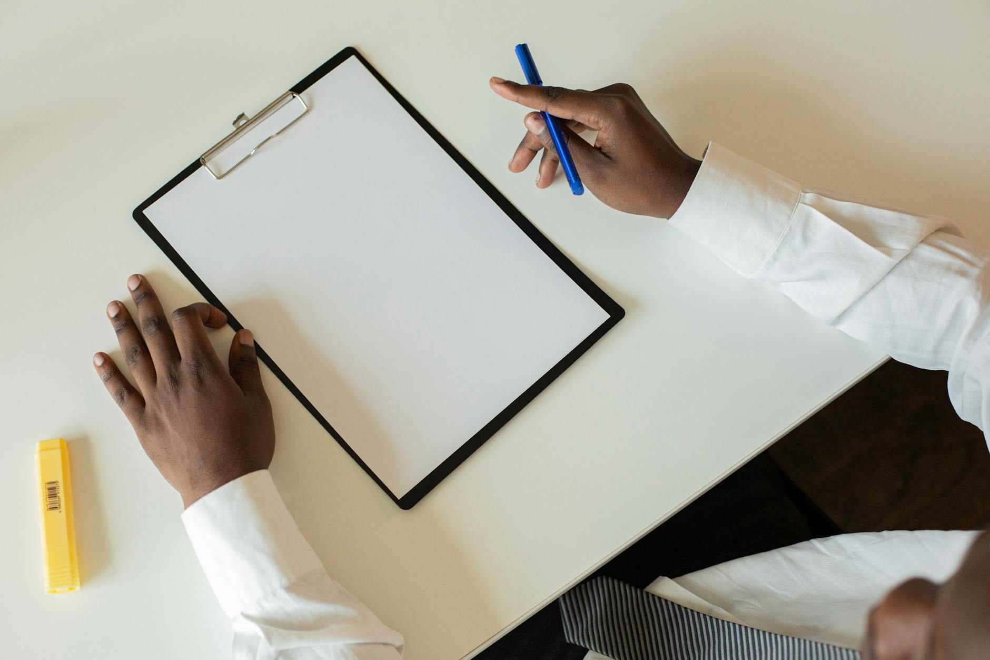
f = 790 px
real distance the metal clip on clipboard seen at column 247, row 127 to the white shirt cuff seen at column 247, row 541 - 0.335 meters
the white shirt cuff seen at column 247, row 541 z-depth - 0.549 meters
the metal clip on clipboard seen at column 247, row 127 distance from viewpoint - 0.654 meters
